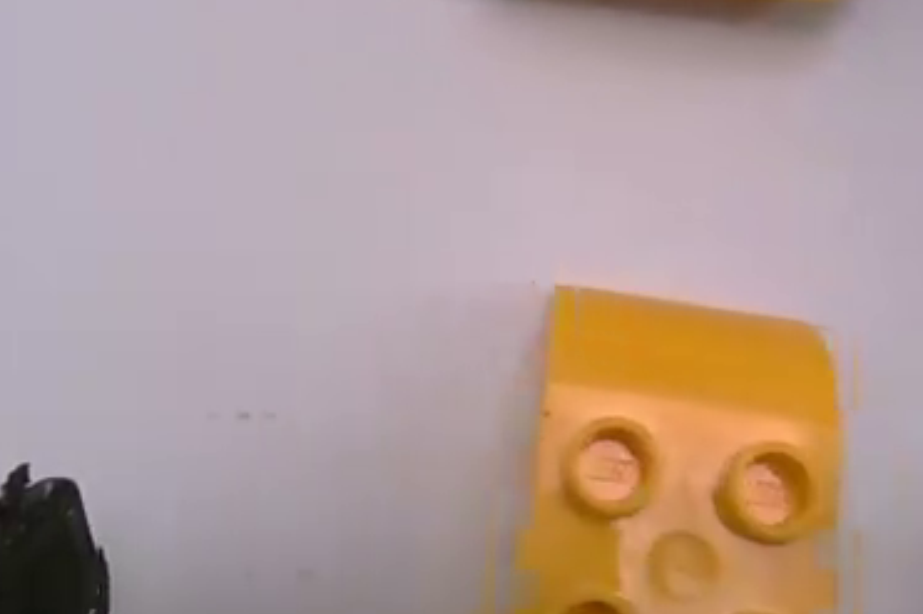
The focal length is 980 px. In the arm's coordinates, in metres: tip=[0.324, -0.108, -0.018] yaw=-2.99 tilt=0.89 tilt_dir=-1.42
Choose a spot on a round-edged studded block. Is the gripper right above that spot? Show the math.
Round-edged studded block: pixel (685, 568)
Going straight down, the gripper lands at: (561, 533)
Offset right in the picture ≈ 0.013 m
Offset up in the picture ≈ -0.003 m
Picture right, in the arm's axes = (cos(yaw), sin(yaw)) = (cos(-2.99), sin(-2.99)) = (-0.989, -0.151)
Picture up, in the arm's axes = (-sin(yaw), cos(yaw)) = (0.151, -0.989)
Move = offset right × picture right + offset up × picture up = 0.013 × (-0.989, -0.151) + (-0.003) × (0.151, -0.989) = (-0.013, 0.001) m
Target = tip + move = (0.324, -0.108) + (-0.013, 0.001) = (0.311, -0.107) m
Distance to move = √((-0.013)² + 0.001²) = 0.013 m
Lined up (within 0.02 m)? 0.013 < 0.02, so yes
